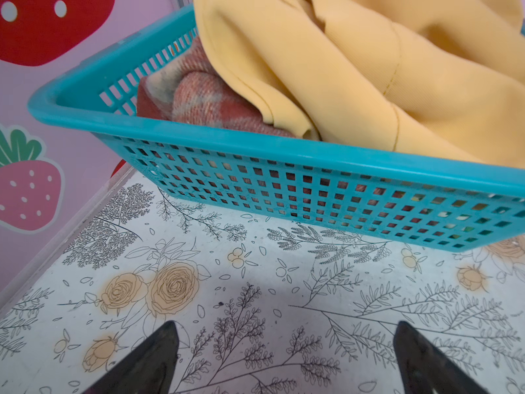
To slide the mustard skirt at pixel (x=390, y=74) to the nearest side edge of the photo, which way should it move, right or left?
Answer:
Right.
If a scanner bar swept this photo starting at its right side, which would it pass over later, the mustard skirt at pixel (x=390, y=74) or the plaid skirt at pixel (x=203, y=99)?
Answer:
The plaid skirt.
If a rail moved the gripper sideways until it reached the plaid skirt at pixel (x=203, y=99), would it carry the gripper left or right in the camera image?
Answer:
Left.
